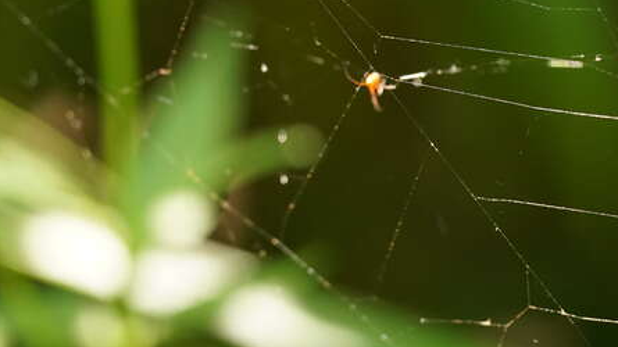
Say the depth of the green leaf at pixel [200, 146].

21.4 centimeters.

Need depth of the spider at pixel [374, 86] from the camera.

18.8 centimeters.

Distance of point [417, 242] from the lens?

25.8 centimeters.

What is the distance between the spider at pixel [374, 86] and point [117, 65], measured point to point?

4.0 centimeters.

